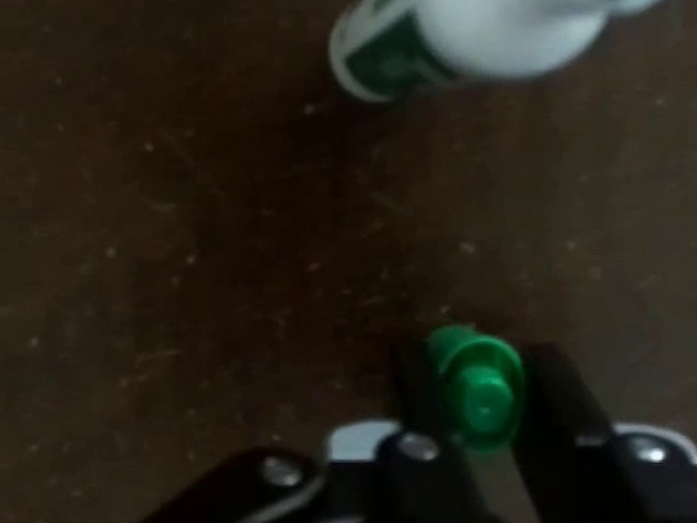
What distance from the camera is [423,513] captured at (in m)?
0.106

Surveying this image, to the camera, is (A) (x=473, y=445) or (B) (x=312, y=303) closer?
(A) (x=473, y=445)

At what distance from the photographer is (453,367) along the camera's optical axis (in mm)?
159

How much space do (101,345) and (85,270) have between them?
1.4 centimetres

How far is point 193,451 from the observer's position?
183 millimetres

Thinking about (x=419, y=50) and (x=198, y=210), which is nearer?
(x=419, y=50)

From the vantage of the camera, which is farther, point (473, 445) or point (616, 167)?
point (616, 167)

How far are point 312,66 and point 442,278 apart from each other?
46 mm

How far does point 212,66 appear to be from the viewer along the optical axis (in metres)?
0.173

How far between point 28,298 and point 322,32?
0.073m

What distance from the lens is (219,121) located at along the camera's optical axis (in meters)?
0.174

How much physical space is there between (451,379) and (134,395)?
0.203 feet

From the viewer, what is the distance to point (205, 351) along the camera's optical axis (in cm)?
18.1

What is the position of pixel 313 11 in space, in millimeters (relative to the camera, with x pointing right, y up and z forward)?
(-6, 45, 173)

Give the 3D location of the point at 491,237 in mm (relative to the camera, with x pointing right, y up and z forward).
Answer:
(27, 4, 183)

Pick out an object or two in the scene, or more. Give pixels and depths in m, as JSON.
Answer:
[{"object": "tiny green cap", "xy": [481, 396], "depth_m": 0.157}]

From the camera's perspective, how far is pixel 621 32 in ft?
0.589

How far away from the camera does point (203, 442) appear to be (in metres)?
0.183
